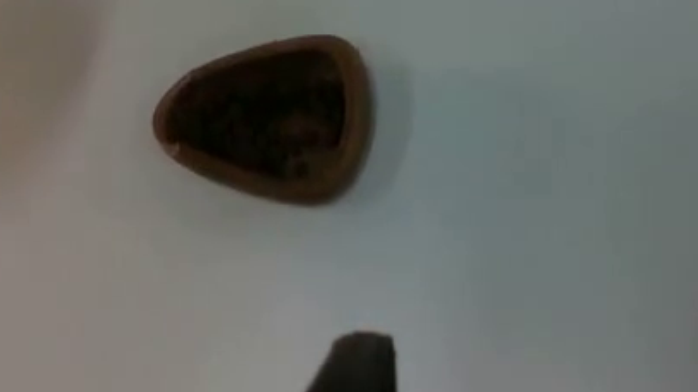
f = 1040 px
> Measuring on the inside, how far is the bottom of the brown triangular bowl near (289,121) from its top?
23 mm
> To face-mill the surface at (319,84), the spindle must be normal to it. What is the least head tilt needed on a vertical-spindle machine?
47 degrees
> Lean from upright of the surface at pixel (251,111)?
68 degrees
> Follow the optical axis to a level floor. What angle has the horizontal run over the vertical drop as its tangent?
23 degrees
